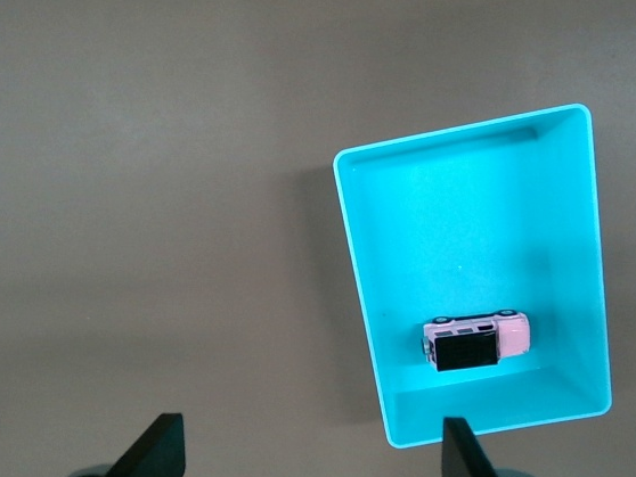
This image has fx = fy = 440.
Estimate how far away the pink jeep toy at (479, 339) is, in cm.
50.6
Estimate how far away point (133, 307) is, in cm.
55.1
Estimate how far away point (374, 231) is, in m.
0.523
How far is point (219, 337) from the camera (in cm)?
55.7
